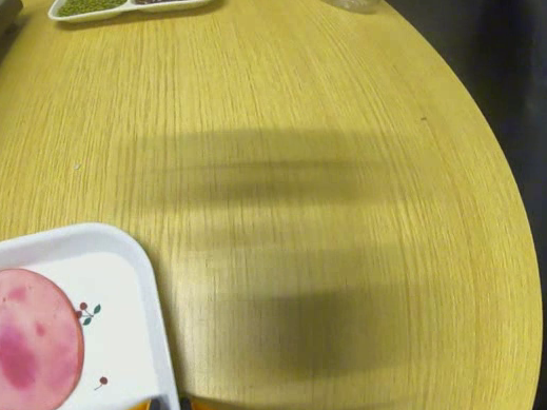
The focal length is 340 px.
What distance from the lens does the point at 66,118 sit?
0.18 m

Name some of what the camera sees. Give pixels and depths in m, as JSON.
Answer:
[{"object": "table", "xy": [340, 196], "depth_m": 0.174}, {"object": "white square plate", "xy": [125, 324], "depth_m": 0.132}]

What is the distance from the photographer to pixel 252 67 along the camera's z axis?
21.6 centimetres

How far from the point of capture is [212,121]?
189 millimetres

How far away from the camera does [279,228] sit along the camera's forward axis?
0.530 ft

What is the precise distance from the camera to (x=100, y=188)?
0.531 feet

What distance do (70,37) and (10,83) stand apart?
7.3 centimetres

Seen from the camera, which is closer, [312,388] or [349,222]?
[312,388]

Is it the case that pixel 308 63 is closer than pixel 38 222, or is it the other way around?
pixel 38 222

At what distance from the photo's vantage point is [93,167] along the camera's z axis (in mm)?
167

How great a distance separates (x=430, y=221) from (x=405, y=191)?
0.02 m

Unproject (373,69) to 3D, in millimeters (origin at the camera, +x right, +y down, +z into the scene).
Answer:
(84, -122, 234)

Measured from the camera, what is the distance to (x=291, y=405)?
0.399ft

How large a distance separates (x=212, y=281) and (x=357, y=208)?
0.278 ft

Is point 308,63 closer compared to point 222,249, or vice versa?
point 222,249

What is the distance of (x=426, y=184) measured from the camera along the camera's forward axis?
0.614 feet

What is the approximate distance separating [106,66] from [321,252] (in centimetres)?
20.4

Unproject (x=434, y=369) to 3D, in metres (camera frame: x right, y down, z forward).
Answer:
(0.088, 0.084, 0.136)
